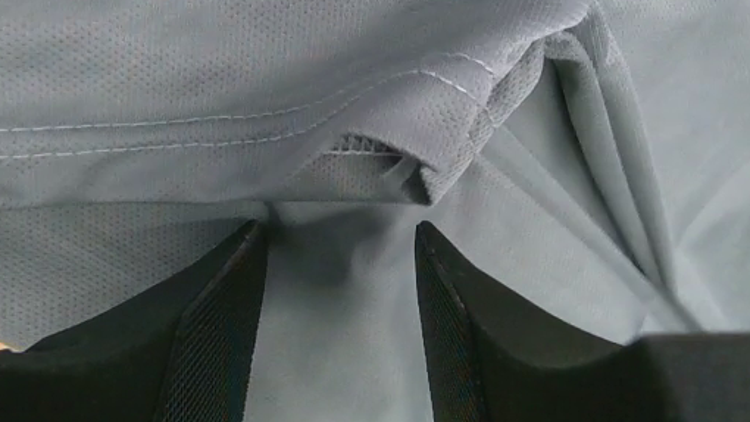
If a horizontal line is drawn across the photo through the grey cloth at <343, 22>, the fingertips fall below it.
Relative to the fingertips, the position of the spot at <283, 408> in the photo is lower.
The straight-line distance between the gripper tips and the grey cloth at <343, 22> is 5.4 centimeters.
